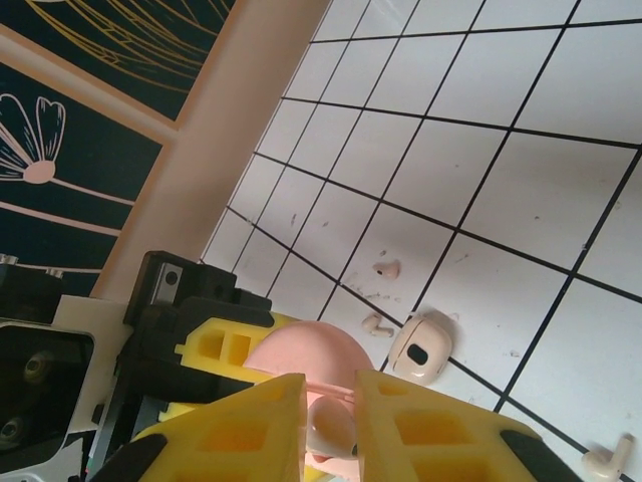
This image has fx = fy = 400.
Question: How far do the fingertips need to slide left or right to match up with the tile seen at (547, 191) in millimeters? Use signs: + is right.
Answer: 175

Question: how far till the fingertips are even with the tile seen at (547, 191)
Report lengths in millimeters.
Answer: 229

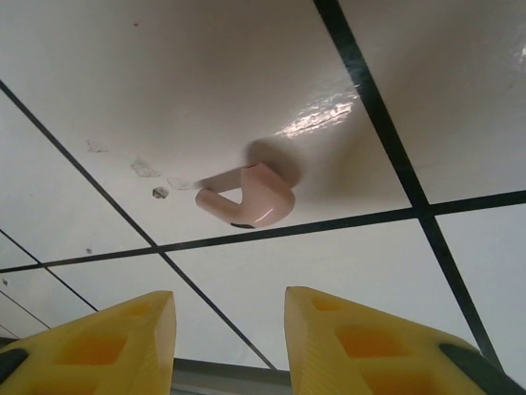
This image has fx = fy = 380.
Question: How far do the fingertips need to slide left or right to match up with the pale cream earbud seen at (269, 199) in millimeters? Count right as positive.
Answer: 10

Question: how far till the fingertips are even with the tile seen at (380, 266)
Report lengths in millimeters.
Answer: 21

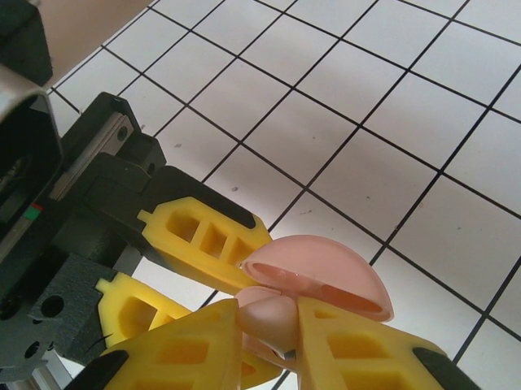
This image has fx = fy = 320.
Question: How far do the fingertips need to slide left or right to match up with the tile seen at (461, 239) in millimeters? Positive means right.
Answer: 190

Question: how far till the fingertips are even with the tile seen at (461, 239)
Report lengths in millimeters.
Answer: 189

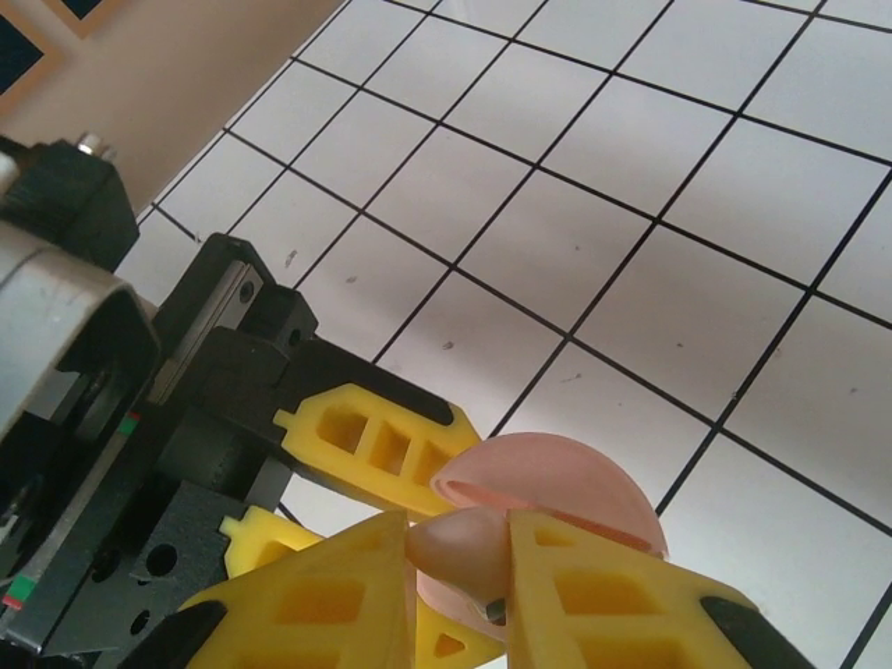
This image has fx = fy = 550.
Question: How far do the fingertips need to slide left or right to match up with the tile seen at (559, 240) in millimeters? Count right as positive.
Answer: 75

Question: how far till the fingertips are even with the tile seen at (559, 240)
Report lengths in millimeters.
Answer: 303

